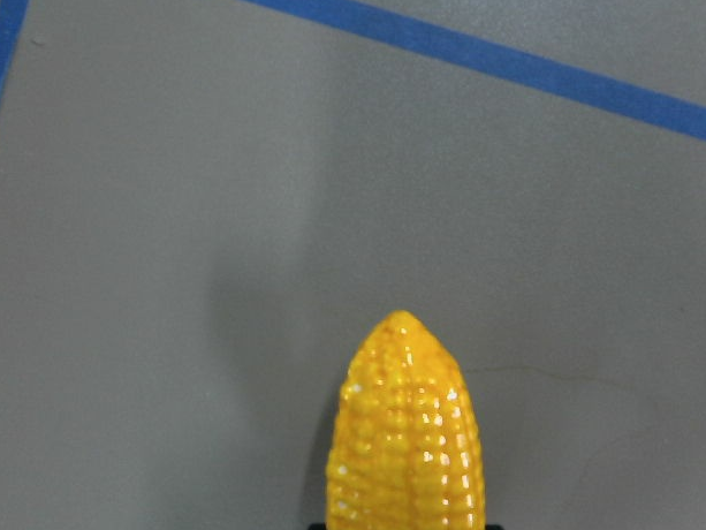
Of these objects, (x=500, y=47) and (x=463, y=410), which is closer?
(x=463, y=410)

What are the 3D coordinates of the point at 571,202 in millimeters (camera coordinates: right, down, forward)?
(73, -21, 175)

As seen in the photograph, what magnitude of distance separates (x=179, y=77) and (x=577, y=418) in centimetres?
17.9

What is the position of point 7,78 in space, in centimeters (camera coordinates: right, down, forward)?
(-12.0, -6.4, 18.4)

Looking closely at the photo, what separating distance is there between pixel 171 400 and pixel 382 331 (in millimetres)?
89

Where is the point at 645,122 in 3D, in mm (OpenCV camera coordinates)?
(96, -46, 172)

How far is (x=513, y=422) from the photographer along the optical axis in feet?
0.599

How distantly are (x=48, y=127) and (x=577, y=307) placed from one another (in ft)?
0.628

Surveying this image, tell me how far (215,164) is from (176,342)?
64 mm

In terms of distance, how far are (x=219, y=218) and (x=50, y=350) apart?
0.078 metres

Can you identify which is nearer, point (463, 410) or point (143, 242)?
point (463, 410)

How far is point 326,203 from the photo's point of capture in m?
0.181

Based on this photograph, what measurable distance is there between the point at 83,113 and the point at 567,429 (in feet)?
0.651

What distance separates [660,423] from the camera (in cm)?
17.9

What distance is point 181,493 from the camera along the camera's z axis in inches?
7.57

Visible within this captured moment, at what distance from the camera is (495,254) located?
0.585ft

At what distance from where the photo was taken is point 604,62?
0.171 metres

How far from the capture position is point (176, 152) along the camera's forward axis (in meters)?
0.183

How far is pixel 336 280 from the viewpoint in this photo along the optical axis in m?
0.183

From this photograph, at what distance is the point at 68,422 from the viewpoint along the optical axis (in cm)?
19.3

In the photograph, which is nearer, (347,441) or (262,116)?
(347,441)
